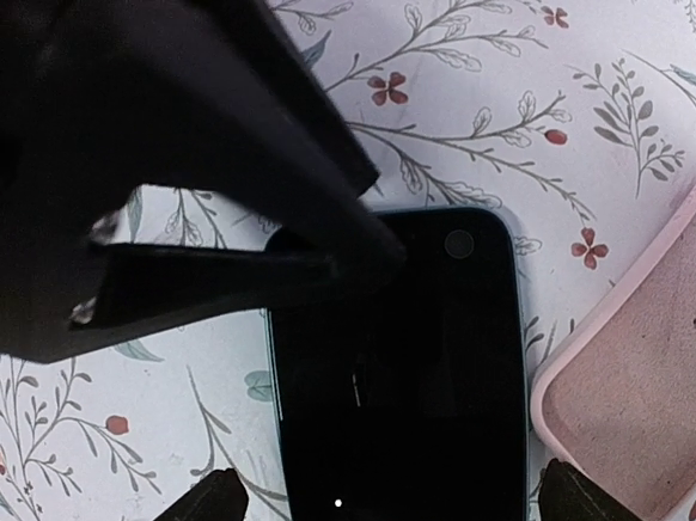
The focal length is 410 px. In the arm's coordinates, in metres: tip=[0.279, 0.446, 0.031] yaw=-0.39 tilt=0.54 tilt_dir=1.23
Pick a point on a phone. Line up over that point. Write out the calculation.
Phone: at (402, 409)
Spot straight below the gripper: (391, 466)
Error right in the picture ~ 0.003 m
Error up in the picture ~ 0.019 m
Picture right, in the arm's axes = (cos(yaw), sin(yaw)) = (cos(-0.39), sin(-0.39)) = (0.925, -0.380)
Picture up, in the arm's axes = (-sin(yaw), cos(yaw)) = (0.380, 0.925)
Move = error right * picture right + error up * picture up = 0.003 * (0.925, -0.380) + 0.019 * (0.380, 0.925) = (0.010, 0.016) m
Goal = tip + move = (0.279, 0.446) + (0.010, 0.016) = (0.289, 0.462) m
Distance to move = sqrt(0.010**2 + 0.016**2) = 0.019 m
Already lined up (within 0.02 m)? 0.019 < 0.02, so yes
